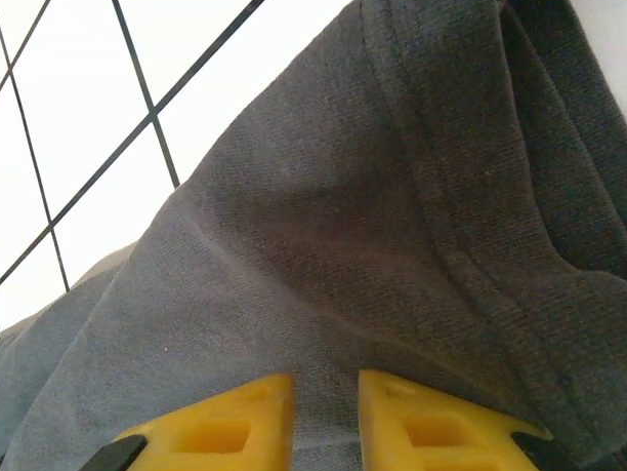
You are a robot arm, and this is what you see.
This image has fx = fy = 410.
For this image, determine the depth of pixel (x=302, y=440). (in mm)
around 104 mm
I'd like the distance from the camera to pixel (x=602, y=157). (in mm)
around 77 mm
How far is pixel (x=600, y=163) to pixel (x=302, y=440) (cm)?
around 9.3 cm
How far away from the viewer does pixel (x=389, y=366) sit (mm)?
around 91 mm
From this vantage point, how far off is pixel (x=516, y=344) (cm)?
around 7.2 cm
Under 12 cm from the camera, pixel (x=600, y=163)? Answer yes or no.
yes
